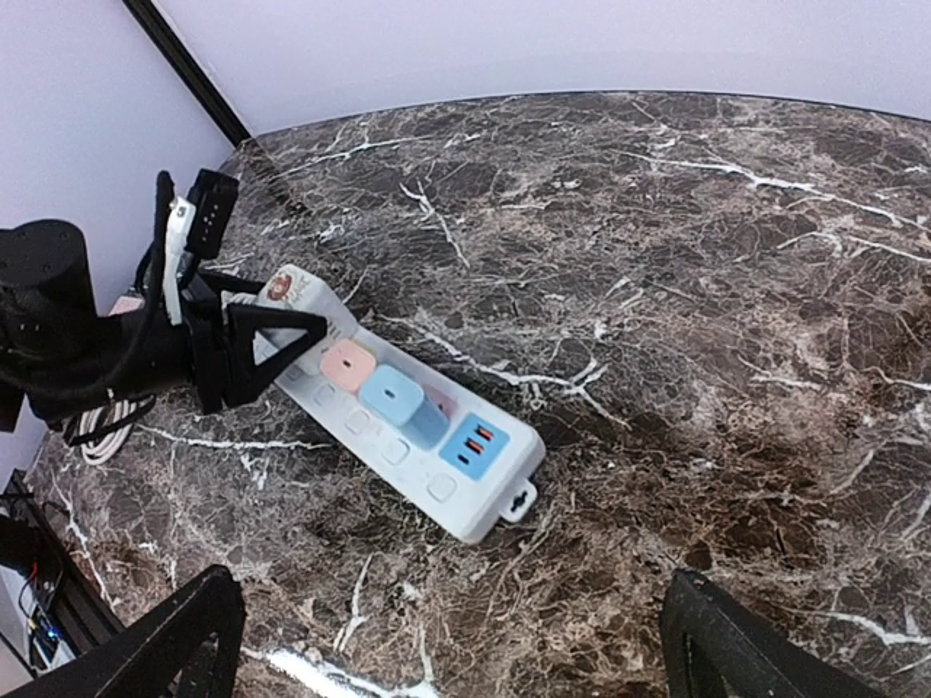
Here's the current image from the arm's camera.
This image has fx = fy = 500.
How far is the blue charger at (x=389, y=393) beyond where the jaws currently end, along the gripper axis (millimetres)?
approximately 186 mm
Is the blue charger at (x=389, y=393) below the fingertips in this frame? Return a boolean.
false
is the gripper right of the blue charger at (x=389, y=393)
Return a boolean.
true
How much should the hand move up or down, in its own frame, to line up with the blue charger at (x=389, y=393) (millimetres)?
down 59 mm
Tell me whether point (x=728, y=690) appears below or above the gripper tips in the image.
below
